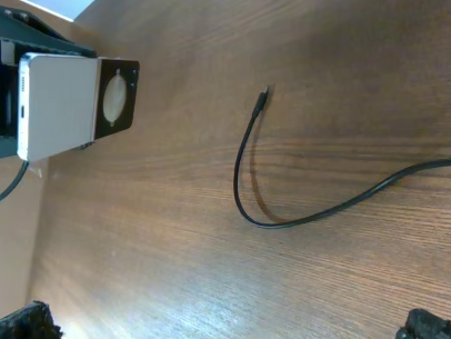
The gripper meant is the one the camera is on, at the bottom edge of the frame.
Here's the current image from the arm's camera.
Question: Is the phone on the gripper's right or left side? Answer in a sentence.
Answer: I'm going with left.

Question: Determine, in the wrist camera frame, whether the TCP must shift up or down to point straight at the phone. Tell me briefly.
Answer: In the picture, up.

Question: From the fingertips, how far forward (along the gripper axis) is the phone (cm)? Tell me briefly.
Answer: About 21.0 cm, forward only.

